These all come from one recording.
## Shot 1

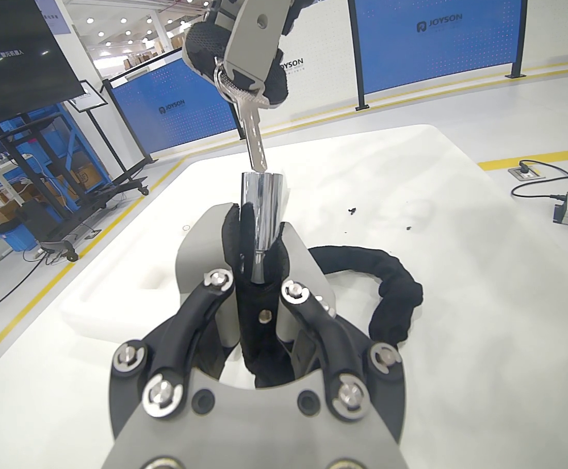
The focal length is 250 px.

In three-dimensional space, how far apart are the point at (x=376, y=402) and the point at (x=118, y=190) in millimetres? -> Around 2840 mm
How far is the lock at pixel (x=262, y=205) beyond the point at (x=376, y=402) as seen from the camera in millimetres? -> Around 42 mm
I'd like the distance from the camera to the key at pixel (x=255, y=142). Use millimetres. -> Around 118 mm
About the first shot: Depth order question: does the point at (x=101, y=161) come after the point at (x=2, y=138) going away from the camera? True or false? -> True
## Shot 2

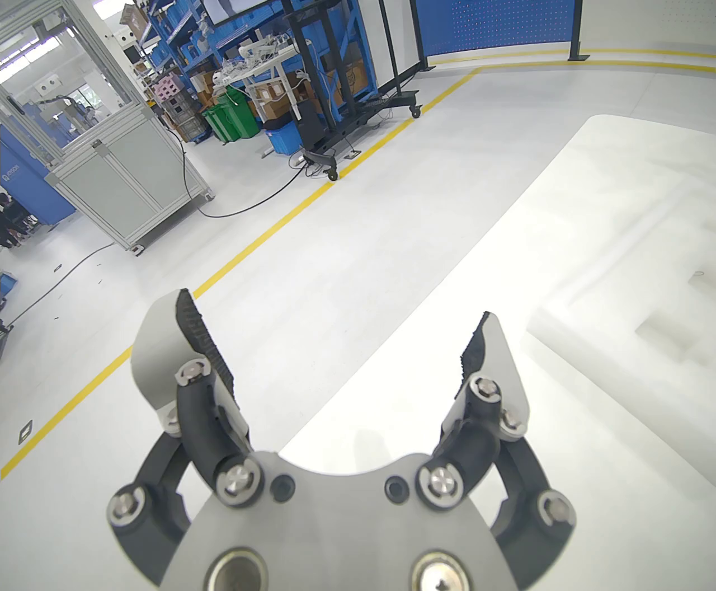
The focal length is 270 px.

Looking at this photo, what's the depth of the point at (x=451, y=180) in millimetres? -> Around 1512 mm
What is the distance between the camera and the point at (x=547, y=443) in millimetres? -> Around 223 mm
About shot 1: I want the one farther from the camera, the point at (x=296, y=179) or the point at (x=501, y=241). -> The point at (x=296, y=179)
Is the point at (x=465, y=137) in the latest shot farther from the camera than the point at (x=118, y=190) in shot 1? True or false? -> False
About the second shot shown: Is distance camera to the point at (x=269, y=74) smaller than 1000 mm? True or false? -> False
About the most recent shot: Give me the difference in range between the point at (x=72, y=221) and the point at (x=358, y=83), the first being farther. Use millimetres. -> Around 1473 mm
